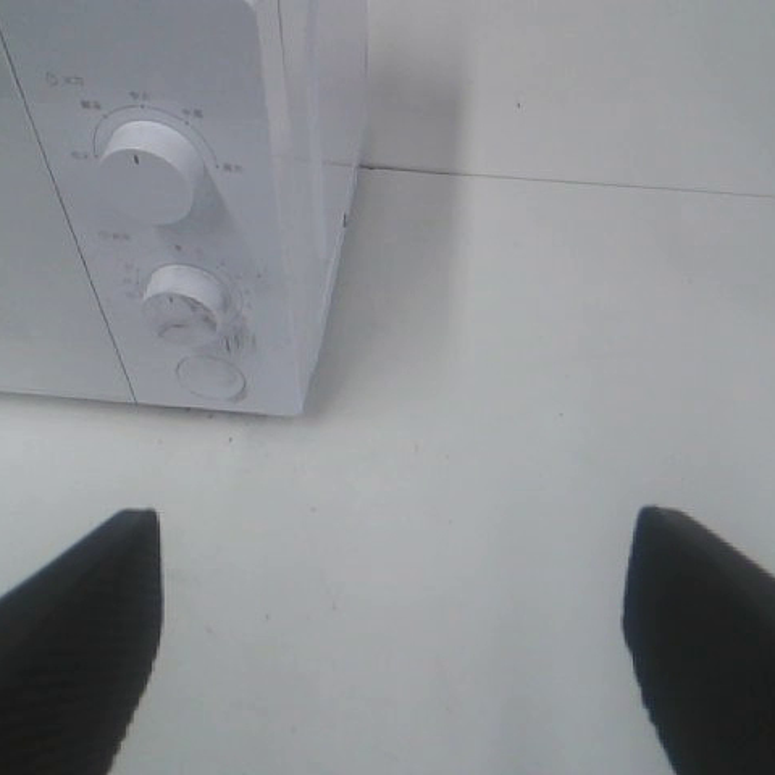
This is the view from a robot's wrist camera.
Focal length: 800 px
Which horizontal and vertical shift centers the end effector on the round button at pixel x=150, y=168? Answer in cm. Reply in plain English.
Answer: Move 8.7 cm to the left and 3.0 cm up.
What's the along-axis gap between the gripper tips and the round button at pixel x=150, y=168? Answer in cm. Reply in plain English.
Answer: Still 20.7 cm.
